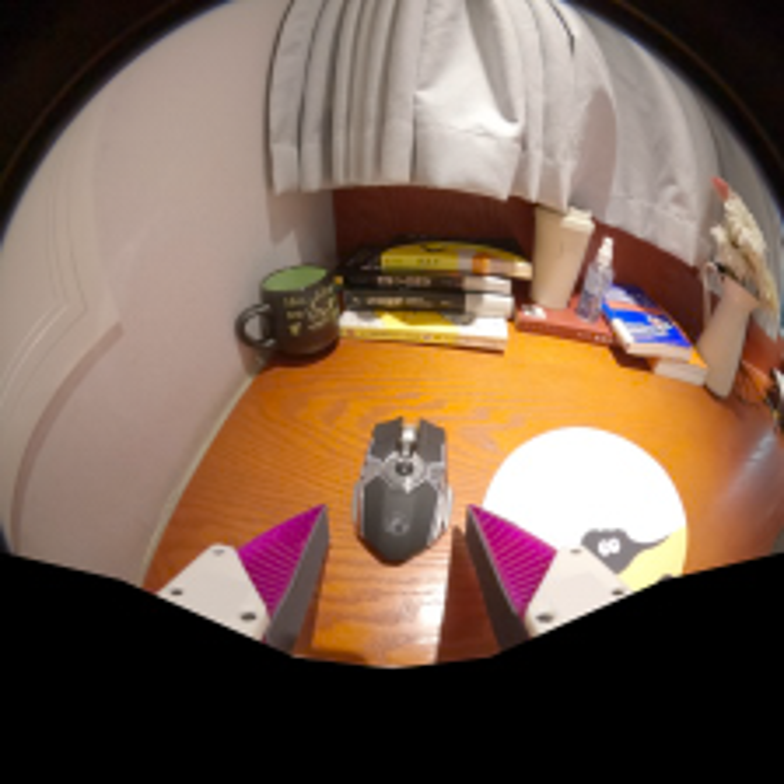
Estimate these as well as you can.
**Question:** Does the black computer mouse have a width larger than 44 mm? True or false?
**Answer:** True.

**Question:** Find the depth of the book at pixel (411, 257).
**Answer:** ~387 mm.

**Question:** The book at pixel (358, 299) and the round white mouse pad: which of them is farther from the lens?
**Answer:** The book.

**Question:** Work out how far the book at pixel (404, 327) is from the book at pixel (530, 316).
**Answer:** ~185 mm.

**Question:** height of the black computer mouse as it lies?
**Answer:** ~37 mm.

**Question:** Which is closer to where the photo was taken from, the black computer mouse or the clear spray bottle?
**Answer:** The black computer mouse.

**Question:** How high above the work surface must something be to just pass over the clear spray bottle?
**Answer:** ~150 mm.

